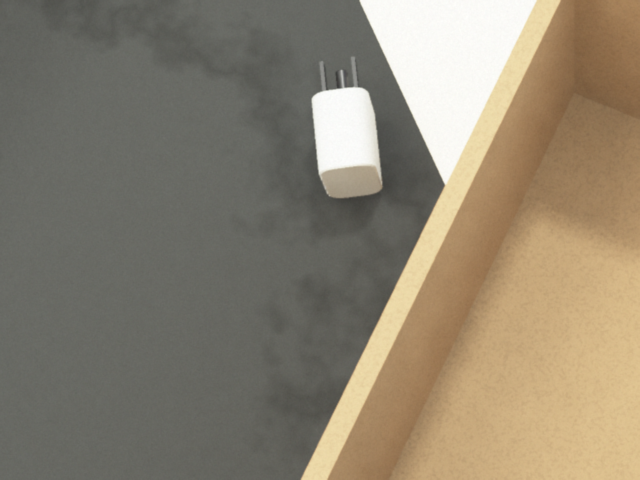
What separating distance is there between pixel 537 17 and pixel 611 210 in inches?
4.90

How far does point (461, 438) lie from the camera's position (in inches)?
27.79

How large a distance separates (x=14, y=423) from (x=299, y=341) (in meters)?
0.119

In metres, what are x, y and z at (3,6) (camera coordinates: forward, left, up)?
(0.787, 0.136, 0.100)

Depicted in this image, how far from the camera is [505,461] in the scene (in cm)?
70.1

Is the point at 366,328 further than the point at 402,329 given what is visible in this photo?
Yes

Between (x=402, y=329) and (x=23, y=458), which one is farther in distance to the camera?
(x=23, y=458)

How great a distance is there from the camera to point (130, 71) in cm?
77.1

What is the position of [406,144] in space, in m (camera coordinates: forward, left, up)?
(0.746, -0.035, 0.039)

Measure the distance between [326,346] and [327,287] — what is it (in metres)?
0.024

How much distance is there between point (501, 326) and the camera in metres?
0.716

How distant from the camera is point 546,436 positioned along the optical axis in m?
0.702

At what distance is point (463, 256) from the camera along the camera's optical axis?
2.151ft

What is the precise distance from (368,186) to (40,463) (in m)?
0.170

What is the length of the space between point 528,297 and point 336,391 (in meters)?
0.084

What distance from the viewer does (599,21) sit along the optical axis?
2.161 ft

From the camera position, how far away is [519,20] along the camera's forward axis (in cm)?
75.5

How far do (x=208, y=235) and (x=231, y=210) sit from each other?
0.014 meters

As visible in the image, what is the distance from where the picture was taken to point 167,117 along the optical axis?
76.3 centimetres

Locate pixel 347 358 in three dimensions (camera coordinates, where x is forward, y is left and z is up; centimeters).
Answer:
(72.4, -1.1, -4.7)
